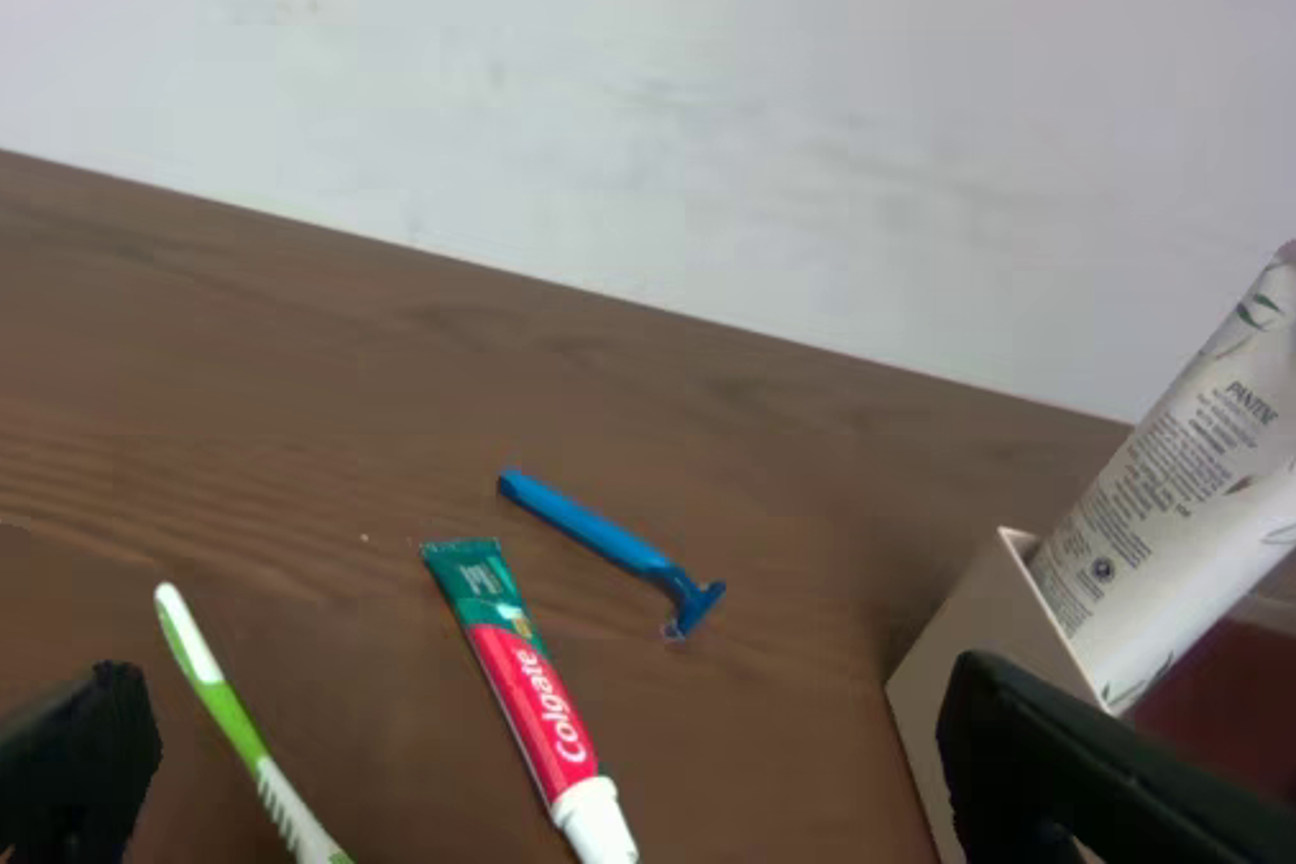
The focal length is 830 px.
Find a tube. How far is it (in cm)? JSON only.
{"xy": [466, 561], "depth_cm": 33.4}
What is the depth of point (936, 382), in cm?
64.6
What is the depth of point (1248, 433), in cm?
23.2
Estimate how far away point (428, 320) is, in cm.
52.3
